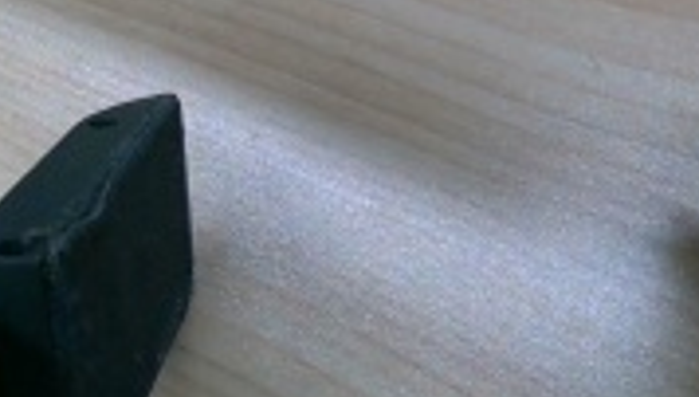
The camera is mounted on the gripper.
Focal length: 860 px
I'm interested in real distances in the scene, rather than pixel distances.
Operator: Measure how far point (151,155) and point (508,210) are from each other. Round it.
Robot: Between point (151,155) and point (508,210), the distance is 2 inches.
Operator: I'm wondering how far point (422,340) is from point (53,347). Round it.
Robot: A straight line from point (53,347) to point (422,340) would be 2 inches long.
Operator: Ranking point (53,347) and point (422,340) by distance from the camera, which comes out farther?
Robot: Of the two, point (53,347) and point (422,340), the farther is point (422,340).
